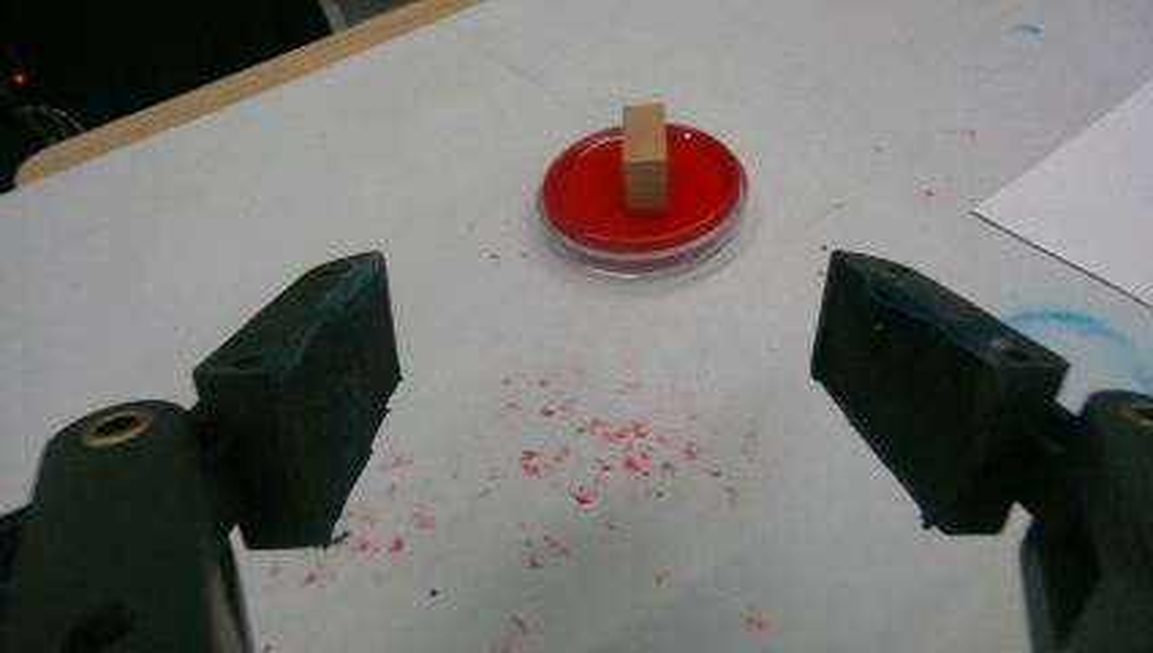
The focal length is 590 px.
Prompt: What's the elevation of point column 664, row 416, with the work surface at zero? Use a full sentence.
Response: Measured up from the work surface, point column 664, row 416 is at 0.000 m.

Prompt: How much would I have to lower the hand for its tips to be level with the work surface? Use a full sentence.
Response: To bring its tips level with the work surface, the hand must descend 0.076 m.

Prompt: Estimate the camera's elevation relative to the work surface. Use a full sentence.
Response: The lens's height over the work surface is 0.156 m.

